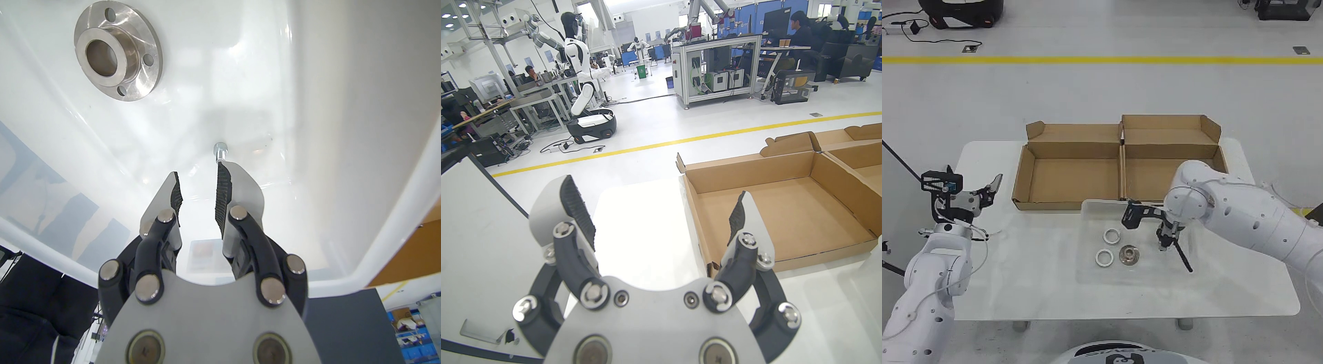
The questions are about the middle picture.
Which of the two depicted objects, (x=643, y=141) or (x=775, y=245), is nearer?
(x=775, y=245)

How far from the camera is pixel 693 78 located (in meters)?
2.677

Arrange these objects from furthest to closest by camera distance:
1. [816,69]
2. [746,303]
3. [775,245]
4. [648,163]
[816,69]
[648,163]
[775,245]
[746,303]

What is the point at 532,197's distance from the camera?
1693mm

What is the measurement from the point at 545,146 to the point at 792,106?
391.2 cm

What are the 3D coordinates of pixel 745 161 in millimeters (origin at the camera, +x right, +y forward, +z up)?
(209, 381, 54)

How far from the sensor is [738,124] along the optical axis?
2.134m

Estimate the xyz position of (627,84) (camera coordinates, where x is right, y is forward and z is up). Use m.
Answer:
(-0.869, 4.924, 3.039)

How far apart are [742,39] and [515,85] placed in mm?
4300

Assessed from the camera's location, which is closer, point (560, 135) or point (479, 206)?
point (479, 206)

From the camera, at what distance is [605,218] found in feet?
1.317

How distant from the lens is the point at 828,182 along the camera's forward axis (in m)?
0.339

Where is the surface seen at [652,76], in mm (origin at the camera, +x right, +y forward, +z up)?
(-98, 5104, 3405)

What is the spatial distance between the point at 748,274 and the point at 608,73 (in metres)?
2.516

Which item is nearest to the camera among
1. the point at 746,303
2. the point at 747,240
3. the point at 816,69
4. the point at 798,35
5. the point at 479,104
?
the point at 747,240

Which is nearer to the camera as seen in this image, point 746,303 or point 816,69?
point 746,303

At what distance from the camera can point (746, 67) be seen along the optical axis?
8.933 feet

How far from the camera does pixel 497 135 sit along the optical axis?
2473 millimetres

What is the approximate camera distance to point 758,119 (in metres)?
2.161

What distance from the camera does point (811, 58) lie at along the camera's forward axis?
228.7 cm

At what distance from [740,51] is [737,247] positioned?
14.318 feet

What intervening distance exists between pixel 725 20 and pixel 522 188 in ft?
13.228

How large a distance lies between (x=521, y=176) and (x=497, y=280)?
2.170 m
